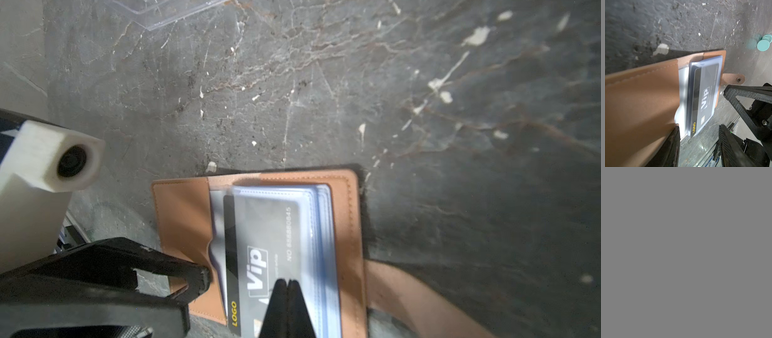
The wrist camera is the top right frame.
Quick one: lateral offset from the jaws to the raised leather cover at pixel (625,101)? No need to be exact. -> left 4 cm
